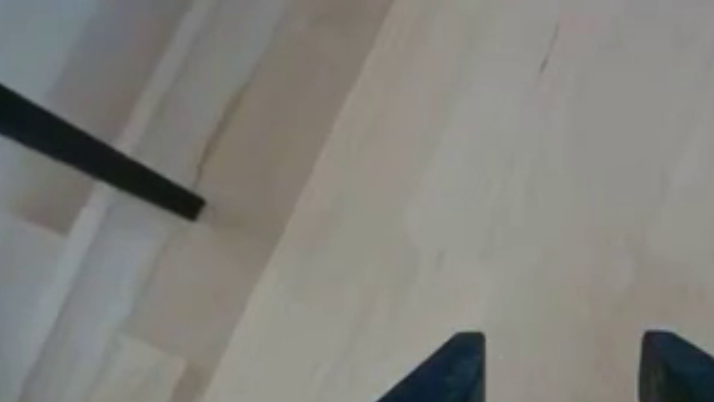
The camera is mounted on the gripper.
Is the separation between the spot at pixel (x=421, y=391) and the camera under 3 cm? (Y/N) N.
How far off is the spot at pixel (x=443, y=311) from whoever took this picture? 30.3 cm.
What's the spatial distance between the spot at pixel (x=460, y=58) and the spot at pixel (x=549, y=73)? 3.9 cm.
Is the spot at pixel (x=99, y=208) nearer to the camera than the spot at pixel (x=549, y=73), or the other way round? The spot at pixel (x=549, y=73).
